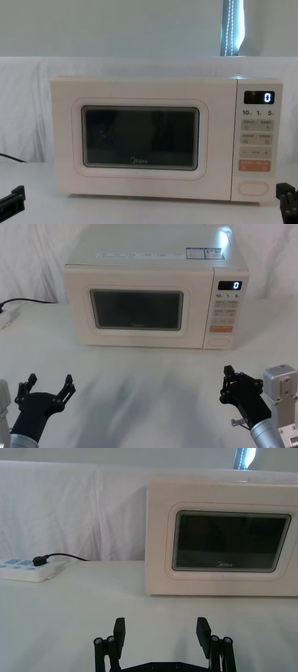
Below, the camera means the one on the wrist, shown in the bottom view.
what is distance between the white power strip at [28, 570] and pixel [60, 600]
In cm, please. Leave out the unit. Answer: 14.2
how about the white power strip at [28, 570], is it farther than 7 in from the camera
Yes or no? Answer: Yes
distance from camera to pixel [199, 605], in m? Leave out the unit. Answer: 0.396
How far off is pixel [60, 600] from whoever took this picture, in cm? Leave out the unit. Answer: 40.2
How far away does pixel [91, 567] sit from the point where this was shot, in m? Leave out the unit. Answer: 0.567
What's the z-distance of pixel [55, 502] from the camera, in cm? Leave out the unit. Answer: 59.8
